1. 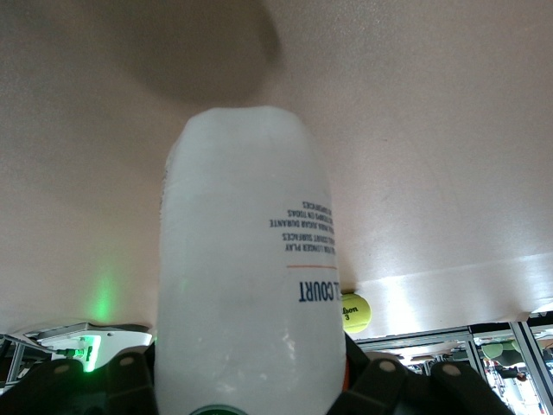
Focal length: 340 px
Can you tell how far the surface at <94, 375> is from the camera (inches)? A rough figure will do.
approximately 4 inches
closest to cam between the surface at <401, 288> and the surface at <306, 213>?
the surface at <306, 213>
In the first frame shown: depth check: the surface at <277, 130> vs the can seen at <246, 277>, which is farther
the surface at <277, 130>
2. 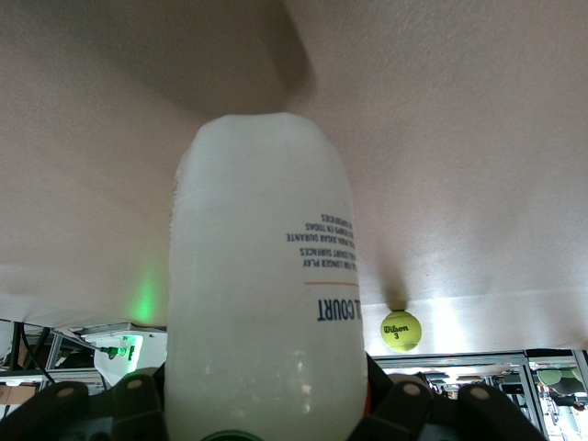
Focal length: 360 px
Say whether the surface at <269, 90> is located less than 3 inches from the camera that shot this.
no
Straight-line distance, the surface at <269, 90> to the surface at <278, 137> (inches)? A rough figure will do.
approximately 2 inches
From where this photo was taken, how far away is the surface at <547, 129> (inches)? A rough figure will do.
approximately 8 inches
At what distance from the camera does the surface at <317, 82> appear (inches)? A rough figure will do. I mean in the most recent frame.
approximately 6 inches
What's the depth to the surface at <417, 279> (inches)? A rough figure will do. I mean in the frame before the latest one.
approximately 22 inches
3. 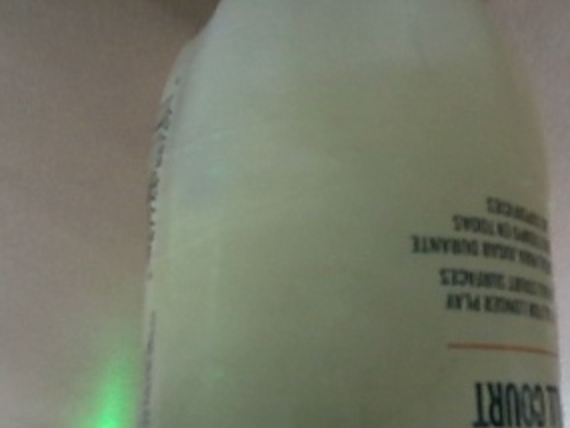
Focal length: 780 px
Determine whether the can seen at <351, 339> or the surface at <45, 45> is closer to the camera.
the can seen at <351, 339>
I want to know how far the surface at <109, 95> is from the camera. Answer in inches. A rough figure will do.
approximately 8 inches
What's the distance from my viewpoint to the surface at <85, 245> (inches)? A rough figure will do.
approximately 12 inches
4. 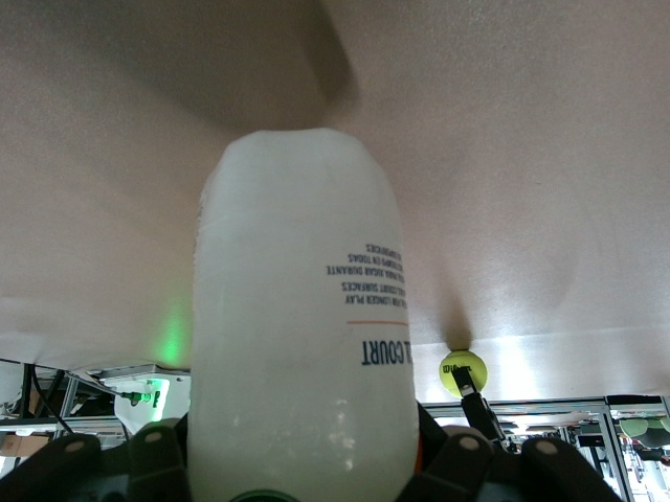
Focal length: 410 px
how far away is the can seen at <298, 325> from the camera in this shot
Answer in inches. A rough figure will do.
approximately 4 inches
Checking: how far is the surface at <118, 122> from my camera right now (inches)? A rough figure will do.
approximately 7 inches
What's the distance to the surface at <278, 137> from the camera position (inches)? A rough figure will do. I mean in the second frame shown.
approximately 5 inches
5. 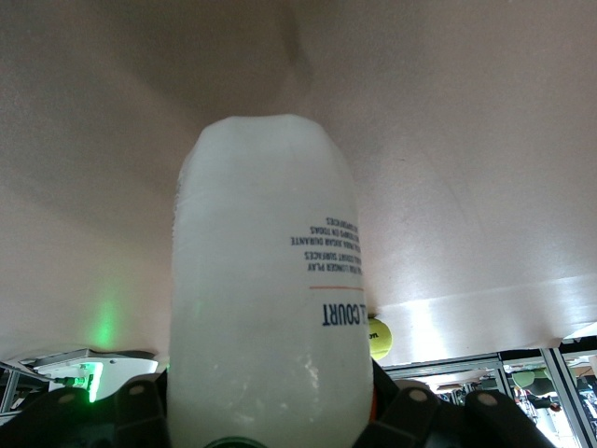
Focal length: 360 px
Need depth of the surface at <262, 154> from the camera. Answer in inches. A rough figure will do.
approximately 5 inches
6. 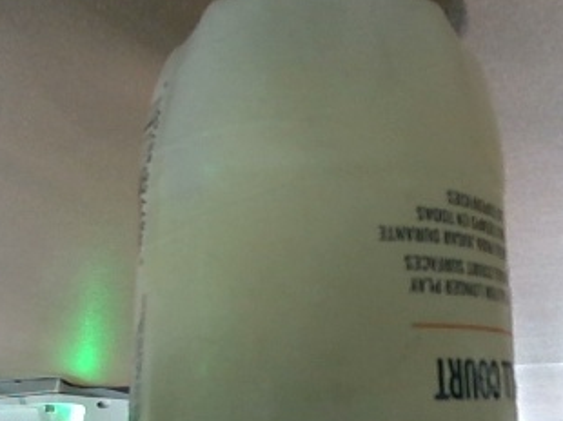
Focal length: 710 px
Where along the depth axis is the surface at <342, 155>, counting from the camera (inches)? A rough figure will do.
approximately 4 inches
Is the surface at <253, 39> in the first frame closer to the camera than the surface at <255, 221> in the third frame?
no
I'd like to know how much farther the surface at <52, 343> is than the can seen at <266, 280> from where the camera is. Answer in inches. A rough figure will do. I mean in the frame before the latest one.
approximately 19 inches
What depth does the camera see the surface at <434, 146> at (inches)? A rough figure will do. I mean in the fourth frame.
approximately 8 inches
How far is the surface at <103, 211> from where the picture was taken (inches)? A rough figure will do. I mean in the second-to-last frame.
approximately 10 inches
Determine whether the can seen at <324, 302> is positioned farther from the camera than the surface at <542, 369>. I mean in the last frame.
no
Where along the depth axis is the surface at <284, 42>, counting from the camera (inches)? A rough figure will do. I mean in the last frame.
approximately 5 inches
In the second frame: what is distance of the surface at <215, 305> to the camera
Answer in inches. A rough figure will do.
approximately 4 inches
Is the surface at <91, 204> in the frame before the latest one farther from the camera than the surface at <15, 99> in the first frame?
yes
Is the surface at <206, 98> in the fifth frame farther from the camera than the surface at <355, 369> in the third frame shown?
yes
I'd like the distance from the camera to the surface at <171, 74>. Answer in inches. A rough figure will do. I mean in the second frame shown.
approximately 6 inches
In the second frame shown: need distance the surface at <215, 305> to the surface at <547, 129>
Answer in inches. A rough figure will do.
approximately 8 inches
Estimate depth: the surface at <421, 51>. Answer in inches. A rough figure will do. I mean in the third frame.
approximately 5 inches
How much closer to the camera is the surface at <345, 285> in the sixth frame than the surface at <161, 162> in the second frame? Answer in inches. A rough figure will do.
4 inches
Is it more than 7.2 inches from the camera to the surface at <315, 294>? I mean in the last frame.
no
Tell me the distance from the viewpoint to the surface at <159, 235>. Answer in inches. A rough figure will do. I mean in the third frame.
approximately 5 inches
